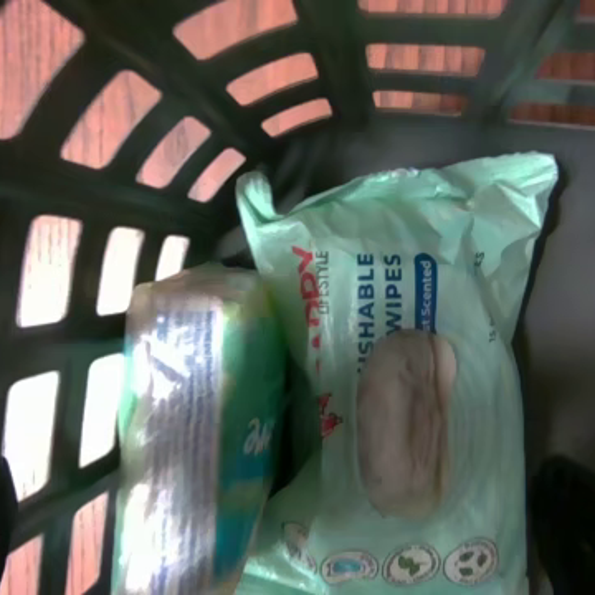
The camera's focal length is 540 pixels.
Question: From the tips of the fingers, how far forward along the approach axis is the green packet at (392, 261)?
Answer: 1.6 inches

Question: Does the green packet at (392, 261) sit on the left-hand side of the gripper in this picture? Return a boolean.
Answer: false

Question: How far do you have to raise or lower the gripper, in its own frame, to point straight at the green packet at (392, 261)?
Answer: 1.0 inches up

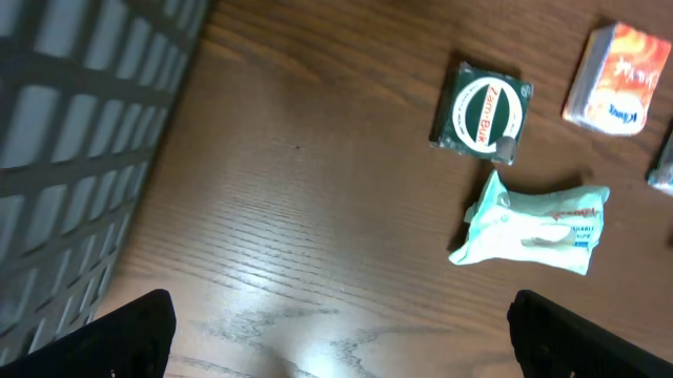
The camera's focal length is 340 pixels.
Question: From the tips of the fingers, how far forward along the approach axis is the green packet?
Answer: 7.3 inches

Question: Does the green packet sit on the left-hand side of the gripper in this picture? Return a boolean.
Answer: false

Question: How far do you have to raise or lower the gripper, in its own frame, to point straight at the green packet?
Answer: 0.5 inches up

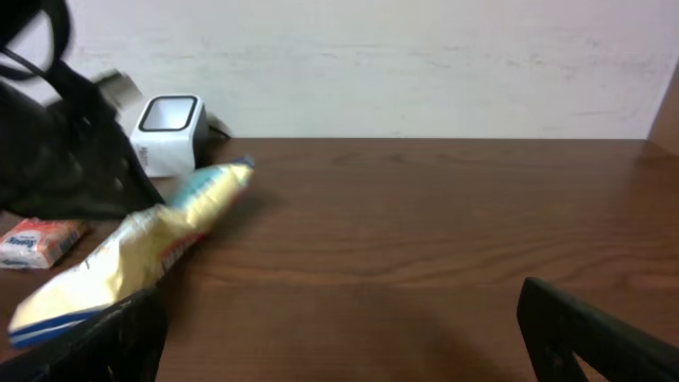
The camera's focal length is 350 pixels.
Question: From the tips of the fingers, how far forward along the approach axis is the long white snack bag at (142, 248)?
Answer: 6.3 inches

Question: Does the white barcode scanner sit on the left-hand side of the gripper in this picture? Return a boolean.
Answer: true

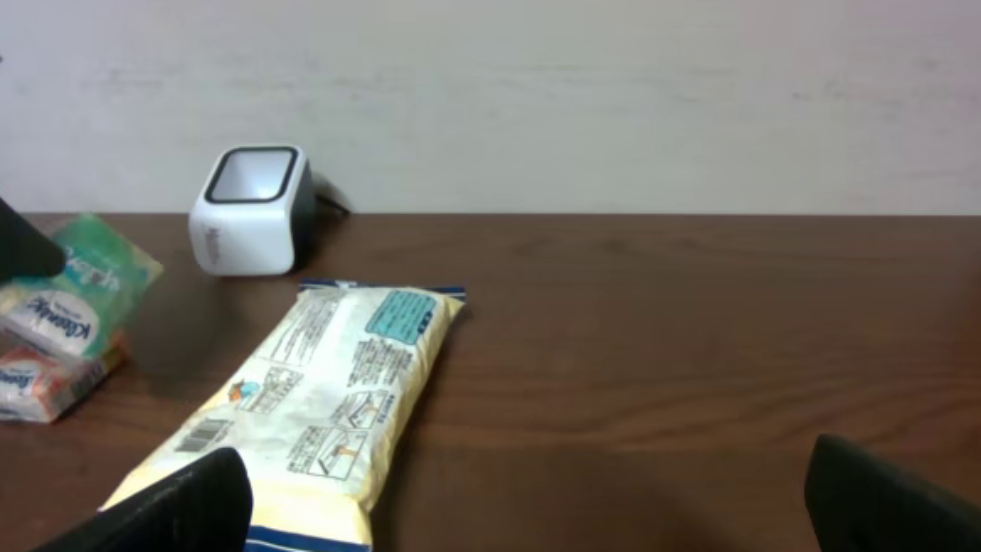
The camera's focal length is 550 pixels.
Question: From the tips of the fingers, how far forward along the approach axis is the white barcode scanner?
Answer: 14.8 inches

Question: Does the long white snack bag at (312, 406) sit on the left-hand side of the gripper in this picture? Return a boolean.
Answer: true

